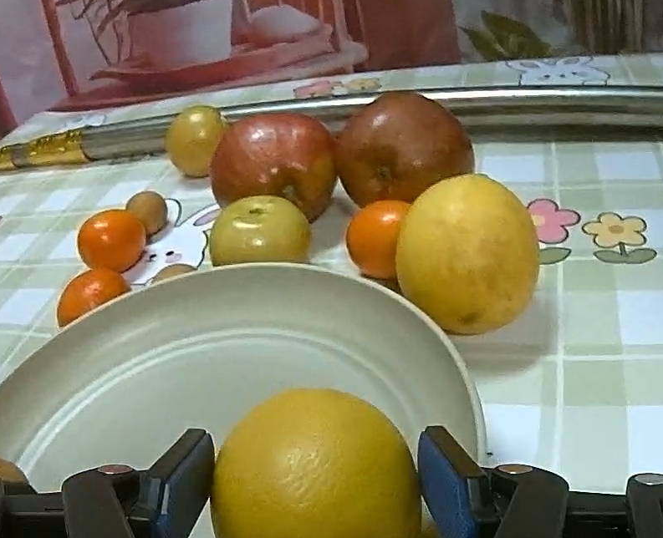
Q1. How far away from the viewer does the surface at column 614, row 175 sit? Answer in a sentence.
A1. The surface at column 614, row 175 has a depth from the camera of 312 millimetres.

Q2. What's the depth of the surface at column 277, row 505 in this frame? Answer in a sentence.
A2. In camera coordinates, the surface at column 277, row 505 has a depth of 120 millimetres.

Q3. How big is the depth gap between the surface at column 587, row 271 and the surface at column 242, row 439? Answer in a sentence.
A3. Subtracting the depth of the surface at column 242, row 439 from that of the surface at column 587, row 271 gives 121 millimetres.

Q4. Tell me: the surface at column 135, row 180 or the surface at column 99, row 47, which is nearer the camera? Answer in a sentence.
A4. When the surface at column 135, row 180 and the surface at column 99, row 47 are compared by distance to the camera, the closer is the surface at column 135, row 180.

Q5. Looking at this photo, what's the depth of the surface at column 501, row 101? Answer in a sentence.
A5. The distance between the lens and the surface at column 501, row 101 is 360 millimetres.

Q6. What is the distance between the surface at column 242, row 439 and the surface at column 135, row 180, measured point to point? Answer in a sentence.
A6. Measured point to point, the surface at column 242, row 439 and the surface at column 135, row 180 are 349 millimetres apart.

